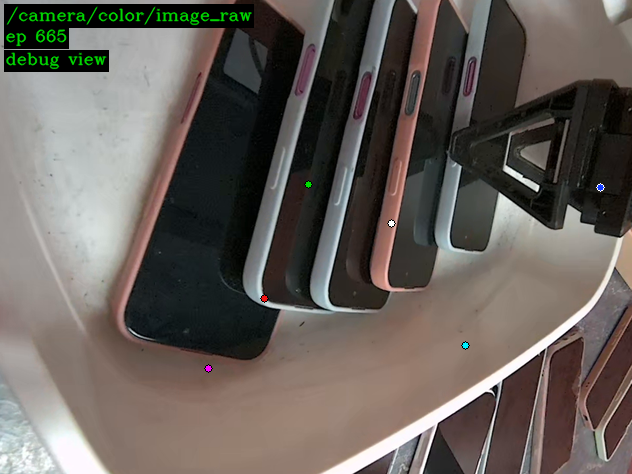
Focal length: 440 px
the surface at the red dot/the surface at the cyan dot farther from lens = The surface at the cyan dot
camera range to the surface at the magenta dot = 8.5 in
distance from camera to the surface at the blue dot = 8.2 in
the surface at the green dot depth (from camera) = 8.4 in
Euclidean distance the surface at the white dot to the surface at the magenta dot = 4.5 in
